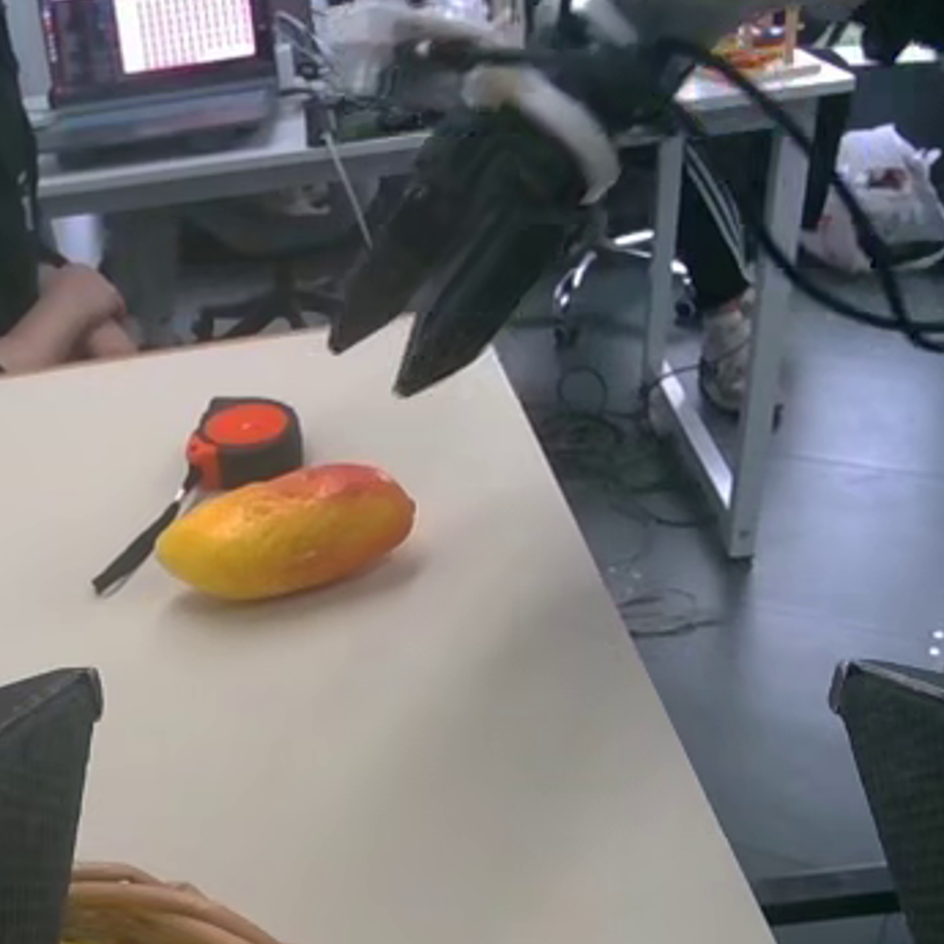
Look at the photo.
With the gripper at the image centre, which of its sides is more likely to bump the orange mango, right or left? left
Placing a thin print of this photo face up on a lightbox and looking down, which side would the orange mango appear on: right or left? left
